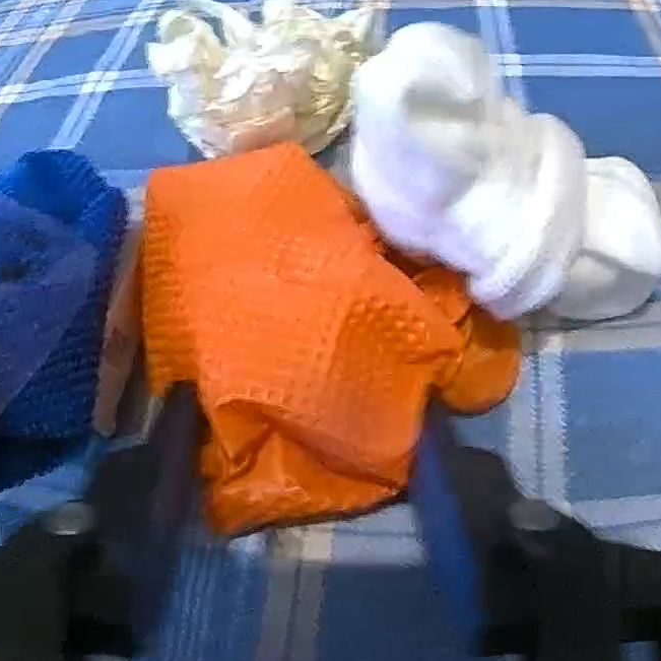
[request] Give me the width of the orange cloth @ (x=313, y=345), please. No need to be exact.
[reply] 7 cm
[request] distance from the orange cloth @ (x=313, y=345) to the white cloth @ (x=465, y=180)? No need to be exact.
[reply] 4 cm
[request] Tell me how far into the scene the white cloth @ (x=465, y=180) sits, measured from the camera. No need to be exact.
[reply] 11 cm
[request] Say the depth of the orange cloth @ (x=313, y=345). No need to be exact.
[reply] 11 cm
